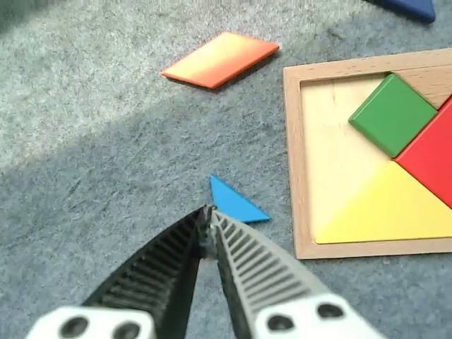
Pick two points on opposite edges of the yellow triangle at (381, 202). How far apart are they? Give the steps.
True size ≈ 4.3 cm
Opposite edges: (380, 169), (384, 240)
Apparent size = √((384 − 380)² + (240 − 169)²) = 71 px
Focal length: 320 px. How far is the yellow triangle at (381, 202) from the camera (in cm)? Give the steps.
Depth = focal length × true size ÷ apparent size = 320 × 4.3 ÷ 71 = 19.4 cm
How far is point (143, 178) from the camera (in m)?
0.219
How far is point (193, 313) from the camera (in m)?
0.225
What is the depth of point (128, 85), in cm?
21.3
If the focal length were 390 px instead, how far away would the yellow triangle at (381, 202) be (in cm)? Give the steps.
Depth = focal length × true size ÷ apparent size = 390 × 4.3 ÷ 71 = 23.6 cm
